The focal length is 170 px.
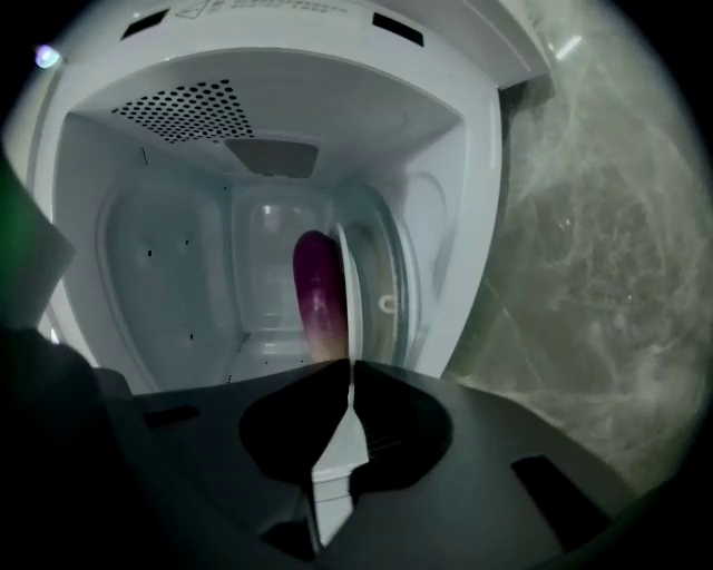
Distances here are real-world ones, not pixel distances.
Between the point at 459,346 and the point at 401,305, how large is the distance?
0.054 meters

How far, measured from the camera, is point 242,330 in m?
0.266

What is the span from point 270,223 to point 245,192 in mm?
61

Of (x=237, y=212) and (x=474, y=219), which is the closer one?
(x=474, y=219)

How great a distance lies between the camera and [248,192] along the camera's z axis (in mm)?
209

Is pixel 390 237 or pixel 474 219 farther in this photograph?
pixel 390 237

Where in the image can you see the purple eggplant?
(316, 293)

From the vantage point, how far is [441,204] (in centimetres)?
6.9

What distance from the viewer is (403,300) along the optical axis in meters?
0.093

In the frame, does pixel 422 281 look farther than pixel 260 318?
No

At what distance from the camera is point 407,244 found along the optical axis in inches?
3.59

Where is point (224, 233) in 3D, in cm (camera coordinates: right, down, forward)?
(-19.9, -7.5, 21.3)

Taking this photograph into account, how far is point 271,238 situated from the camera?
244 millimetres

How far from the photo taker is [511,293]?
0.070m

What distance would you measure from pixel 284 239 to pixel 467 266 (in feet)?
0.817

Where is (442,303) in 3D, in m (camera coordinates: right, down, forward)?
(0.042, 0.010, 0.076)

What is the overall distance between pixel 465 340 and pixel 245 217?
308 millimetres

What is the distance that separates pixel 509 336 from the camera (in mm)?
70
